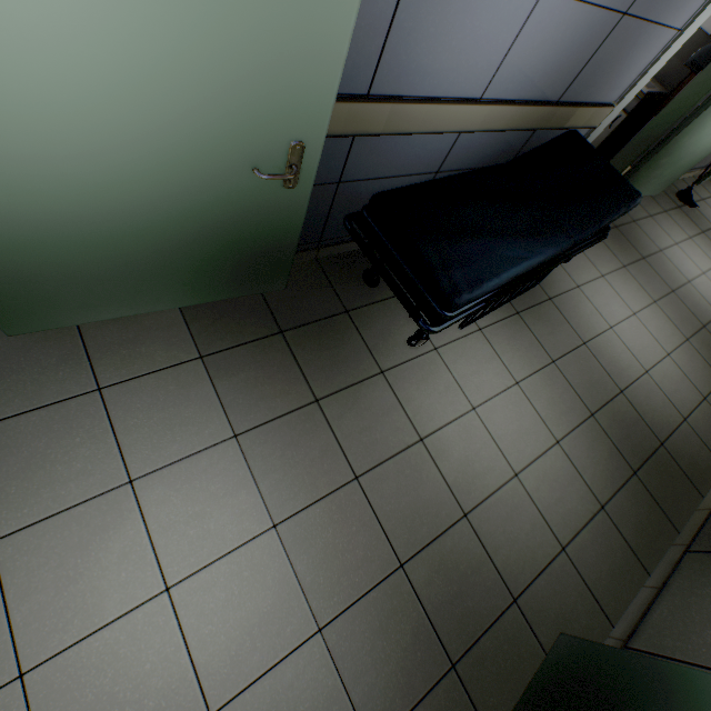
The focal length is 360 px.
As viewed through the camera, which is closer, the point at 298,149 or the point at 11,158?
the point at 11,158

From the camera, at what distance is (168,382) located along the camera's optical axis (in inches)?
75.4

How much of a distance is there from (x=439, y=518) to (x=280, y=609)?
3.16ft

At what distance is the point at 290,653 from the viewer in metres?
1.58

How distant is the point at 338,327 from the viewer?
242 centimetres

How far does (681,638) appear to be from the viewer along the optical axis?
185cm

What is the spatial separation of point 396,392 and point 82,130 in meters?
1.92

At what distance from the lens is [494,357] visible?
2.77 metres

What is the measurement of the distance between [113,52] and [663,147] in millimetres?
5289

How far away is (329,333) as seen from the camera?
238cm

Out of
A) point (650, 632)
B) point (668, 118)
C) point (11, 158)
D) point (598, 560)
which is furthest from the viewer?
point (668, 118)

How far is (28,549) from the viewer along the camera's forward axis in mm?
1455

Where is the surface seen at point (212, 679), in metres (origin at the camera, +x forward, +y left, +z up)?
(1.46, 0.59, -1.33)

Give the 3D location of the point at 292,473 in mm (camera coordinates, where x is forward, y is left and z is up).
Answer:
(1914, 338, -637)

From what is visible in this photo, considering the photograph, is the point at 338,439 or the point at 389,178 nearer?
the point at 338,439

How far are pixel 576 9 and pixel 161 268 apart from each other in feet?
8.22

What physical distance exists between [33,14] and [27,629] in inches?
78.4

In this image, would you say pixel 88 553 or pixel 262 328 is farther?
pixel 262 328

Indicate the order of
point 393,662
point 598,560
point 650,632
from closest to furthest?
point 393,662, point 650,632, point 598,560

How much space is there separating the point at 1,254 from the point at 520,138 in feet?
10.2

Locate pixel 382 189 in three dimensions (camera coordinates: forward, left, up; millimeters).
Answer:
(2346, -180, 1096)

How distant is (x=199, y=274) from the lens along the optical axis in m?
1.91

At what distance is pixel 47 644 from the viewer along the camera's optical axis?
136 cm
